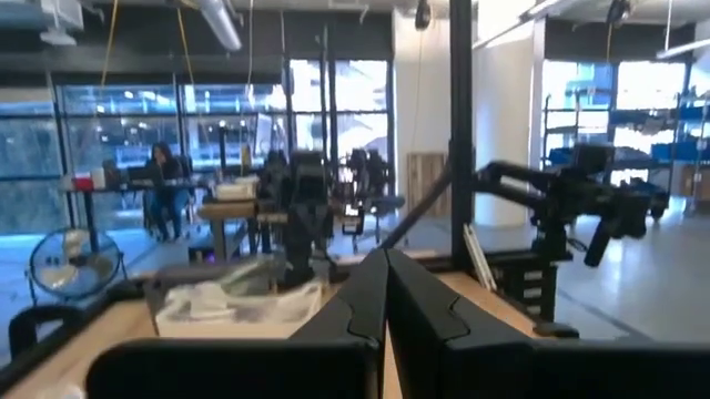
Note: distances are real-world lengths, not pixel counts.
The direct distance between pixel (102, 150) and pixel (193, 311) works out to 4.50 meters.
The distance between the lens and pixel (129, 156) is 4.05 meters.
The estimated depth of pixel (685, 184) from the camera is 4.39 meters.
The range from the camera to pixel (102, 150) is 4.03 meters.
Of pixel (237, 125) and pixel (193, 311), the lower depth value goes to pixel (193, 311).
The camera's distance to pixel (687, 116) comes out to 4.36 meters.
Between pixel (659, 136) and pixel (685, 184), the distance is 0.66 meters.
